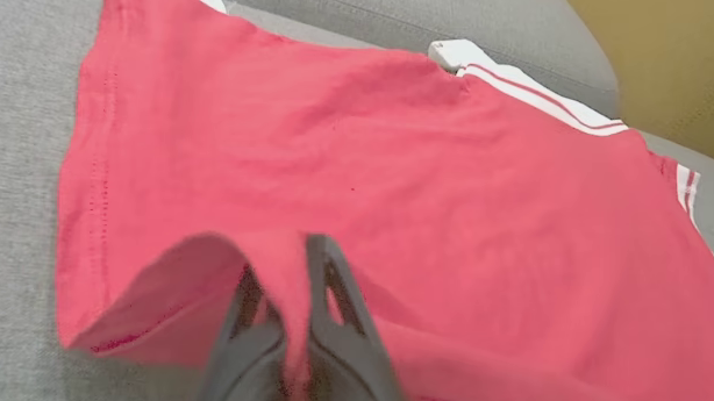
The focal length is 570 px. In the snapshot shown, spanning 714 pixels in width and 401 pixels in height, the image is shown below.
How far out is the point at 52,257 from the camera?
17.8cm

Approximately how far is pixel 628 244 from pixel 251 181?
0.761 ft

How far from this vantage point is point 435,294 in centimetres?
24.6

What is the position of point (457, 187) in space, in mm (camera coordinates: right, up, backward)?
(52, 7, -305)

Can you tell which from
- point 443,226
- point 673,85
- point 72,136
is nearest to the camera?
point 72,136

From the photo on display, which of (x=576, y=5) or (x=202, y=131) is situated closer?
(x=202, y=131)

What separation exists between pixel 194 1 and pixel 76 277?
18.8cm

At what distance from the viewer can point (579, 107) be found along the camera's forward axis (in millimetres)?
469

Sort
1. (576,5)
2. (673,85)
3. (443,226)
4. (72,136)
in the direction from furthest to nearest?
(576,5) > (673,85) > (443,226) > (72,136)

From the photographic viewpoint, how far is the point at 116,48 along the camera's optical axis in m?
0.252

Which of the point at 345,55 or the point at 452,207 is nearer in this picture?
the point at 452,207

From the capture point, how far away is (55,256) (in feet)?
0.586

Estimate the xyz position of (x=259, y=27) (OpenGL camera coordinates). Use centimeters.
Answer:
(-6.3, 11.2, -36.2)

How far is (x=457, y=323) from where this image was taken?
0.239 metres

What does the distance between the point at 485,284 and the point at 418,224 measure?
40 millimetres

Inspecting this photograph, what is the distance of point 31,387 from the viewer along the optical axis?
5.95 inches

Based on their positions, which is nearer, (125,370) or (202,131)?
(125,370)

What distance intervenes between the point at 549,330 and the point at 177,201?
173 mm

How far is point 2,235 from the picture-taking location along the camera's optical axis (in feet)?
0.573

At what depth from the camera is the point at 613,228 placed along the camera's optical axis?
0.354 meters

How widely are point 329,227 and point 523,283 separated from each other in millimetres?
101

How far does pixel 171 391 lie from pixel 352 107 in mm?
192

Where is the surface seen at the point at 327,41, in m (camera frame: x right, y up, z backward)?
(-0.021, 0.111, -0.398)
